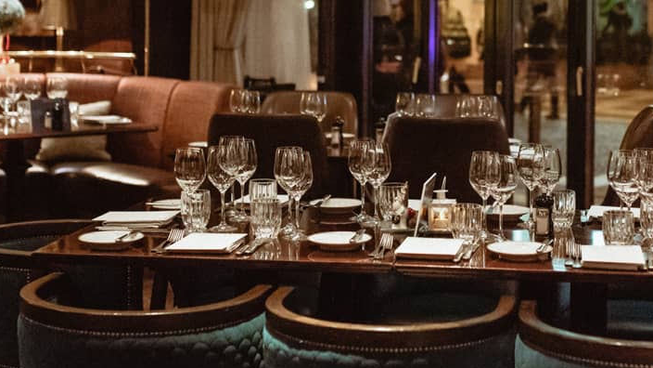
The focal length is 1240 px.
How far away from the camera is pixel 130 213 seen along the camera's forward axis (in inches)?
154

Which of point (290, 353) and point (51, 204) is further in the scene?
point (51, 204)

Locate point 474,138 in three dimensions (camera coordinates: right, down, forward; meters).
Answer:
(0.51, -0.16, 4.30)

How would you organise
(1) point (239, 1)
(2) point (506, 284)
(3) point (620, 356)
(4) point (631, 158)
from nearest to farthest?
(3) point (620, 356), (4) point (631, 158), (2) point (506, 284), (1) point (239, 1)

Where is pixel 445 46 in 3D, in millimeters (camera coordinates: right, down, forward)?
(754, -873, 7838)

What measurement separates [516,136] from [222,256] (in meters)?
4.49

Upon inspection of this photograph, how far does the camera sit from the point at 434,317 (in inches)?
155

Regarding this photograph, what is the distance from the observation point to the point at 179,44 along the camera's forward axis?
897 centimetres

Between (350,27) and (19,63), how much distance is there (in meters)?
2.42

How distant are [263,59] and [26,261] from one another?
530cm

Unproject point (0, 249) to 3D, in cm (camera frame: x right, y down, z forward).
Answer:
(-94, 19, 376)

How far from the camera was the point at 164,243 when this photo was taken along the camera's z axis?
352 centimetres

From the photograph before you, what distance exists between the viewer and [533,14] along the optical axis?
724cm

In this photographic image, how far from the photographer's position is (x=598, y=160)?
8.18 meters

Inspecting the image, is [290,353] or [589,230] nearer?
[290,353]

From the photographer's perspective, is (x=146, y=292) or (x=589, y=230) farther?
(x=146, y=292)

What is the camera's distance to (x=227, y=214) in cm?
384

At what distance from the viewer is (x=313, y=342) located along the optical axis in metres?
2.87

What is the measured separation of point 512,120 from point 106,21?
320cm

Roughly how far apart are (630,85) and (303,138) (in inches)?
117

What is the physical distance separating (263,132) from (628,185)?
1.55 meters

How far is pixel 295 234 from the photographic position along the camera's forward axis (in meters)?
3.61

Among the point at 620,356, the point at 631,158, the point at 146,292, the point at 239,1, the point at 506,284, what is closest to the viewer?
the point at 620,356
